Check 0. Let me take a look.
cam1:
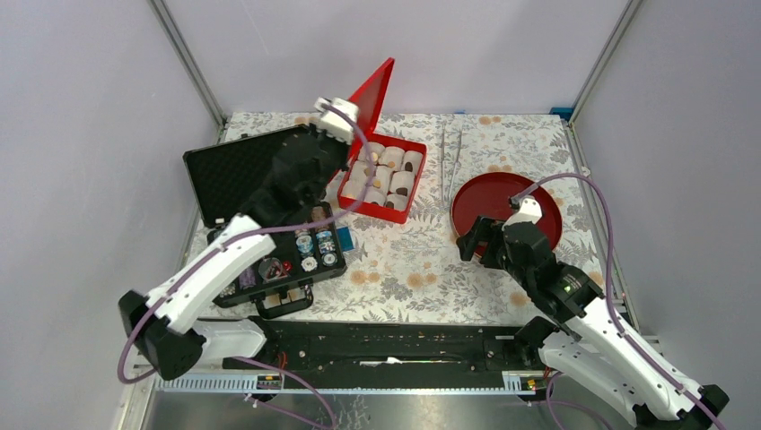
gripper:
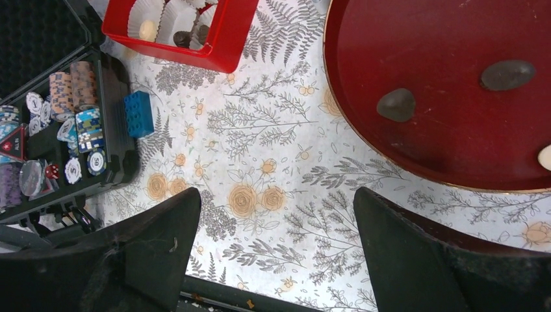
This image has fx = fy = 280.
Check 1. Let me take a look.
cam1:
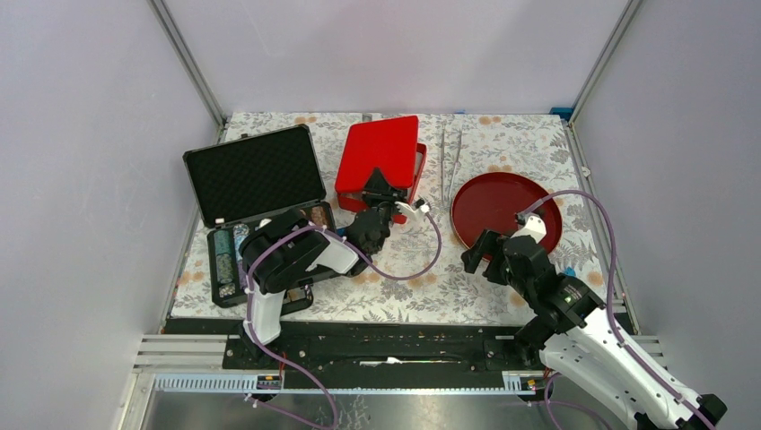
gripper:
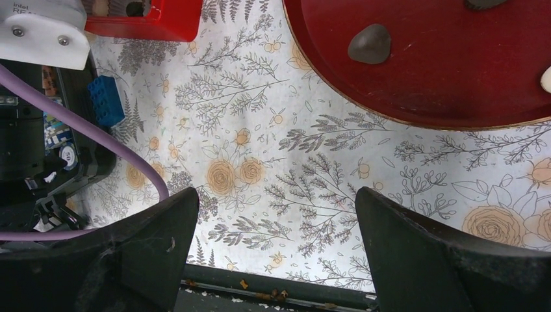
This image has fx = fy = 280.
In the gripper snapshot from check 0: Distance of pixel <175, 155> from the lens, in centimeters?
40.3 centimetres
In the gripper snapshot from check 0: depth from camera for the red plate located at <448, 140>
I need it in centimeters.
26.4 centimetres
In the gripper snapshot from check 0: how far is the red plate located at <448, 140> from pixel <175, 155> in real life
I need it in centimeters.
33.9 centimetres
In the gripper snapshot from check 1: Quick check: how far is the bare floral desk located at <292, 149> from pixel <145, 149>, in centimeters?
21.5 centimetres
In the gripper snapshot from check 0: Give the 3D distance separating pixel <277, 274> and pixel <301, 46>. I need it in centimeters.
27.2 centimetres
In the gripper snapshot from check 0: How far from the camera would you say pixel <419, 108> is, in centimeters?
27.6 centimetres
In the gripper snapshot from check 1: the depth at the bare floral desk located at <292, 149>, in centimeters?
28.8 centimetres
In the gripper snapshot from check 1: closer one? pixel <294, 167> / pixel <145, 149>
Pixel <294, 167>
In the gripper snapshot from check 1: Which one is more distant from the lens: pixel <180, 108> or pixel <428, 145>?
Pixel <180, 108>
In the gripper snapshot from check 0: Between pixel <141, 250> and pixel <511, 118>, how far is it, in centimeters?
30.3 centimetres
